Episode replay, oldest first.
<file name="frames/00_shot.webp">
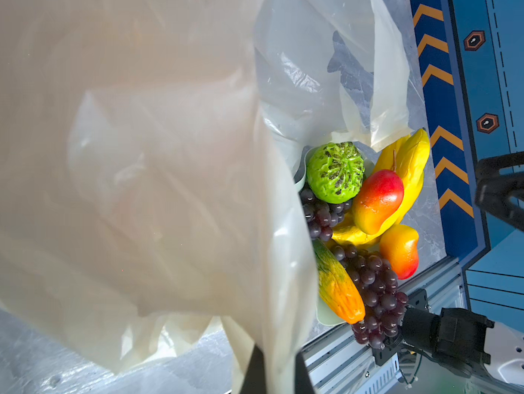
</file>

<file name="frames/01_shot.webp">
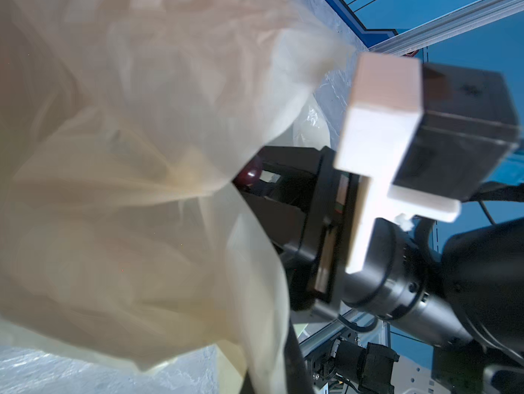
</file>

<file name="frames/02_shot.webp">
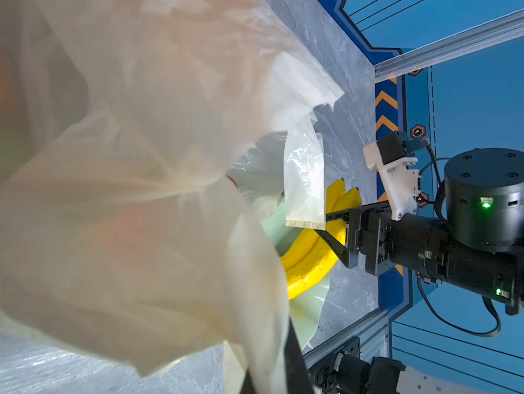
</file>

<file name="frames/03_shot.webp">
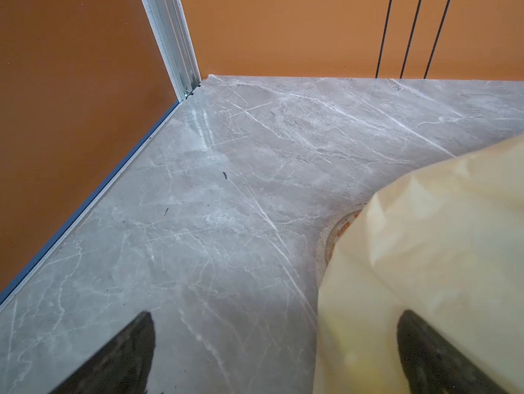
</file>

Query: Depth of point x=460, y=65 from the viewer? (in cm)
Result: 35.2 cm
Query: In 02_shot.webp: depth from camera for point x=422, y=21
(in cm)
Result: 62.0 cm
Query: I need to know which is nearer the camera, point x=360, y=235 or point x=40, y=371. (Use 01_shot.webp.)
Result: point x=360, y=235
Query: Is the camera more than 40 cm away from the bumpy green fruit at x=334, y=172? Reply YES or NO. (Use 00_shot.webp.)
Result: NO
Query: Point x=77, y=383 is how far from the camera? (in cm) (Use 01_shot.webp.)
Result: 25.4 cm
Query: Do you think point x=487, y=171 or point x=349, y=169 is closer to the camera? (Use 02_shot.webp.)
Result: point x=487, y=171
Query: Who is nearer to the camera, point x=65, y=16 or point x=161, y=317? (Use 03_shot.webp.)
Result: point x=161, y=317
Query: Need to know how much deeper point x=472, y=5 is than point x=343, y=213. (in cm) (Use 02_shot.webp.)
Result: 26.2 cm
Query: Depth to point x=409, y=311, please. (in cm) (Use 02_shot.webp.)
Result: 74.0 cm
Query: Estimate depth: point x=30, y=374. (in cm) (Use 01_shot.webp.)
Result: 23.2 cm
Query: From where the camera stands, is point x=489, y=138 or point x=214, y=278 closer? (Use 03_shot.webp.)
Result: point x=214, y=278
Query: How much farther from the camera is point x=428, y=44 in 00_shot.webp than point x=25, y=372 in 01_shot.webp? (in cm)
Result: 43.1 cm
